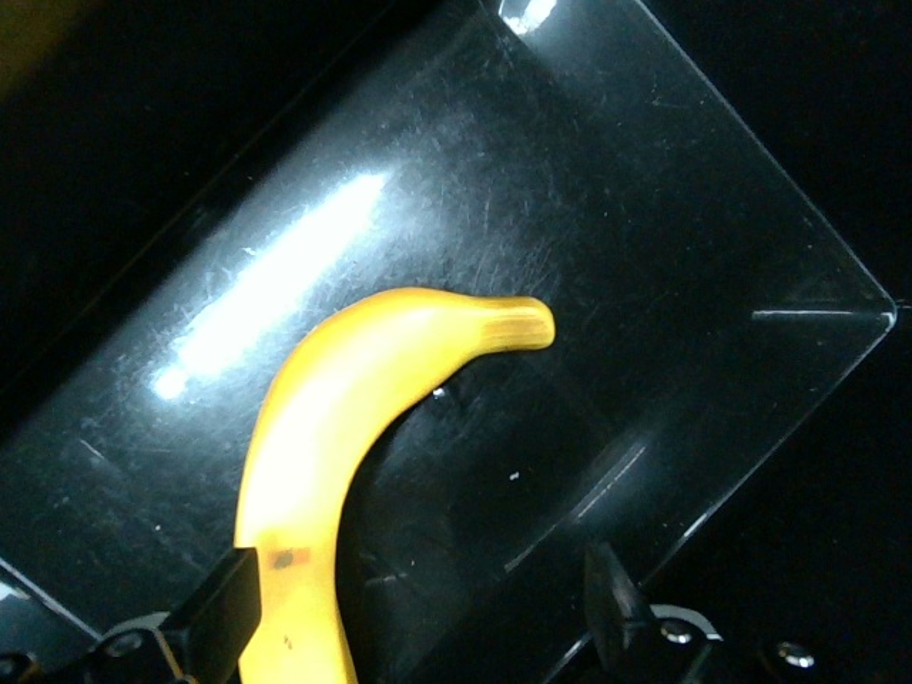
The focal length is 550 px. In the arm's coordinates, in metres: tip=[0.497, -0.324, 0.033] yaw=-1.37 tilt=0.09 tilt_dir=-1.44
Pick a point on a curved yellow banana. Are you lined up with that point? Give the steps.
Curved yellow banana: pixel (394, 345)
Going straight down, the gripper lands at: (422, 505)
Error right in the picture ≈ -0.008 m
Error up in the picture ≈ 0.063 m
Picture right, in the arm's axes = (cos(yaw), sin(yaw)) = (cos(-1.37), sin(-1.37)) = (0.199, -0.980)
Picture up, in the arm's axes = (-sin(yaw), cos(yaw)) = (0.980, 0.199)
Move = error right × picture right + error up × picture up = -0.008 × (0.199, -0.980) + 0.063 × (0.980, 0.199) = (0.060, 0.020) m
Target = tip + move = (0.497, -0.324) + (0.060, 0.020) = (0.557, -0.304) m
Length of the move = √(0.060² + 0.020²) = 0.063 m
Lined up (within 0.02 m)? 0.063 ≥ 0.02, so no
